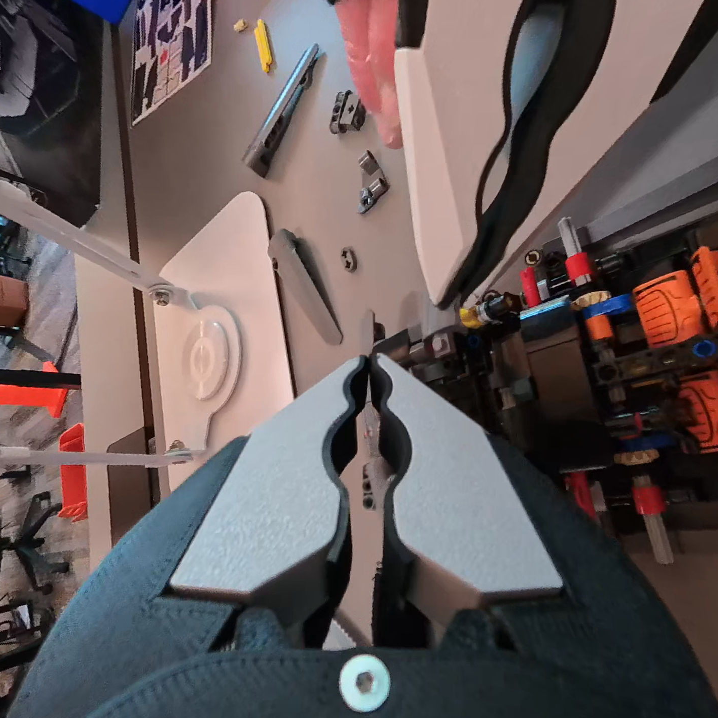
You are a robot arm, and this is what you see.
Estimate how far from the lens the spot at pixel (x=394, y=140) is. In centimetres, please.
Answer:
About 13.3 centimetres from the camera.
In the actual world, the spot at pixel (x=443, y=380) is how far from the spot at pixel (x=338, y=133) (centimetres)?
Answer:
My estimate is 18.8 centimetres.
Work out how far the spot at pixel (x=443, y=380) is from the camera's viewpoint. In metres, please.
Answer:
Looks like 0.160 metres.
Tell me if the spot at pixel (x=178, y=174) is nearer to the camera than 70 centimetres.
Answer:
yes
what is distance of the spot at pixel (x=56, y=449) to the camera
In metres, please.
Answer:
Somewhere near 2.903 metres.
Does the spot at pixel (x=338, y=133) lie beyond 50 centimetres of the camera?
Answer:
no
